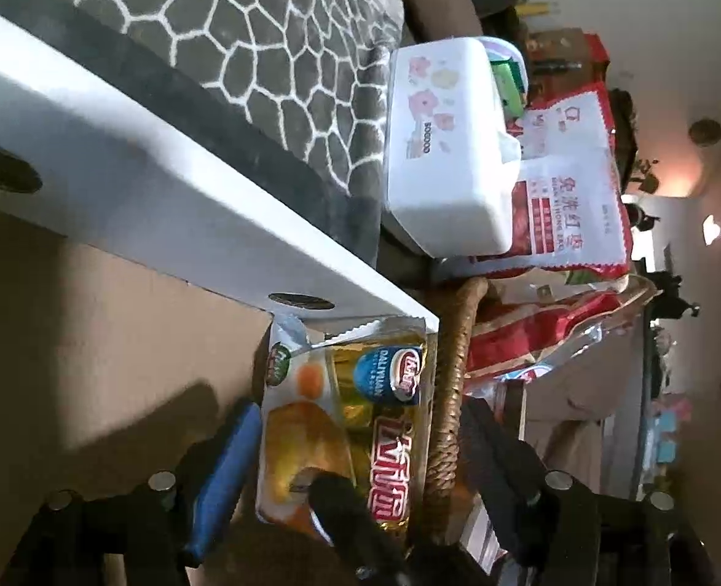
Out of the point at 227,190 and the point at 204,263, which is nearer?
the point at 227,190

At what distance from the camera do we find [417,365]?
14.1 cm

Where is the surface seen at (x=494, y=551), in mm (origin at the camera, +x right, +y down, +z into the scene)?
(129, 245, 284)

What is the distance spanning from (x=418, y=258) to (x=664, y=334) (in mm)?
1796

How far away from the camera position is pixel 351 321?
157 millimetres

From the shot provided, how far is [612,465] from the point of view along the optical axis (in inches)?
52.71

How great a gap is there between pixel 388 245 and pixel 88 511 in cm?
28.7

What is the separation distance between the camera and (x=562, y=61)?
1263 millimetres

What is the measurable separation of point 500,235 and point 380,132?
0.118 m

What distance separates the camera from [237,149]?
155mm

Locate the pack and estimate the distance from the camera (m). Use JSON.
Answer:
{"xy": [345, 424], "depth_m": 0.138}

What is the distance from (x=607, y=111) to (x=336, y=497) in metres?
0.389

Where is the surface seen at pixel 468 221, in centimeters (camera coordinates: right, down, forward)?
(7.5, -5.0, 25.4)

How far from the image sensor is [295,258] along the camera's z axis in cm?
9.2

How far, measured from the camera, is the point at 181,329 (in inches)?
4.92

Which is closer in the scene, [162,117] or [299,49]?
[162,117]

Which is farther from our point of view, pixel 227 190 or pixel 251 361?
pixel 251 361

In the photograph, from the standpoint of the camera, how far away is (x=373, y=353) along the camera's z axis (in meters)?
0.145
